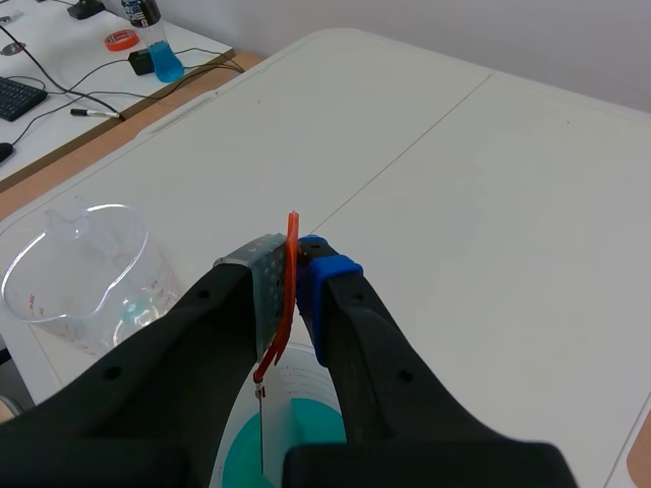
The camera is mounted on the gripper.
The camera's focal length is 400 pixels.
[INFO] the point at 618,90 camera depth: 51 cm
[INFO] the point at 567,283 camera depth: 29 cm
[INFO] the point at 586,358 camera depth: 26 cm
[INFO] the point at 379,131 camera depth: 42 cm
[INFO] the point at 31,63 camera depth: 112 cm
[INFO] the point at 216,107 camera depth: 49 cm
